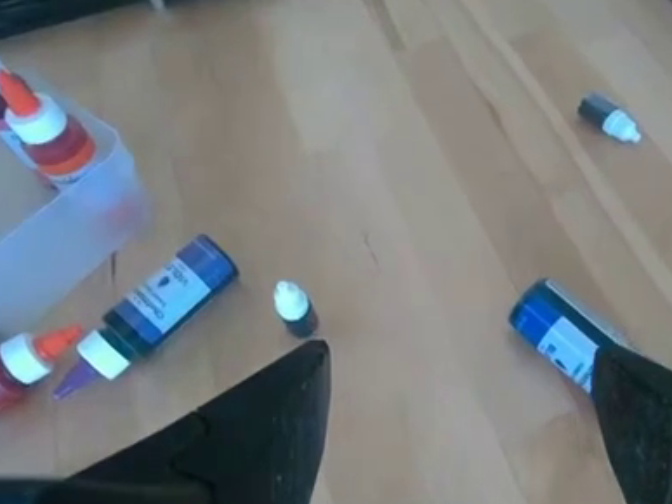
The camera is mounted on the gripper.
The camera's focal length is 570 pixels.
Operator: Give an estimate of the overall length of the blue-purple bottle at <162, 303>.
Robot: around 12.2 cm
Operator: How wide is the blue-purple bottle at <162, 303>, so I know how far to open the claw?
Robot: around 3.4 cm
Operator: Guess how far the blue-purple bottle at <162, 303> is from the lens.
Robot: around 32.4 cm
